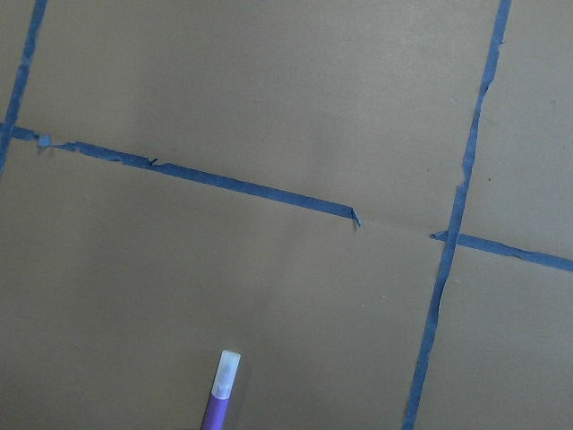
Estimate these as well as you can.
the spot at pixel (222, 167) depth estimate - 36.1 centimeters.
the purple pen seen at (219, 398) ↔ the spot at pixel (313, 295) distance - 11.5 centimeters.
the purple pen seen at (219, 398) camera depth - 34.2 centimeters.
